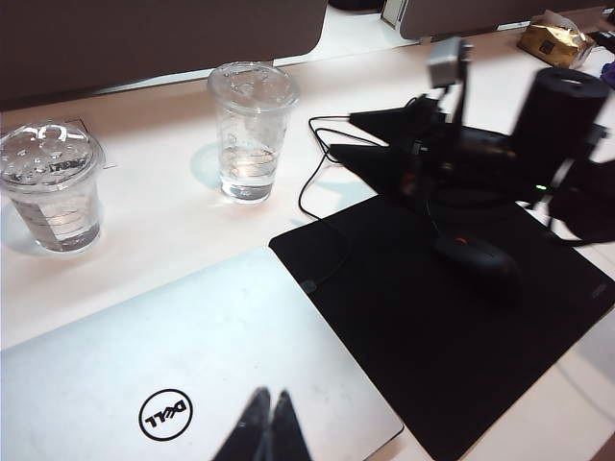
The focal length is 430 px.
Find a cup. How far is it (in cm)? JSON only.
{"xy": [255, 93], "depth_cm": 45.3}
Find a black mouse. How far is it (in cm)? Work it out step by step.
Pixel: (487, 269)
Endpoints: (469, 283), (494, 246)
Size in the image = √((494 − 469)² + (283 − 246)²) = 45 px
Real size ≈ 5.5 cm
Depth = focal length × real size / size in the image = 430 × 5.5 / 45 = 52.6 cm
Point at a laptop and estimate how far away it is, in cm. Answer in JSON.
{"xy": [150, 379], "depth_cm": 36.2}
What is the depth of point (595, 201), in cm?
35.9
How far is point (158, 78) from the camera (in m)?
0.695
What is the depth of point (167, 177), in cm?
55.1
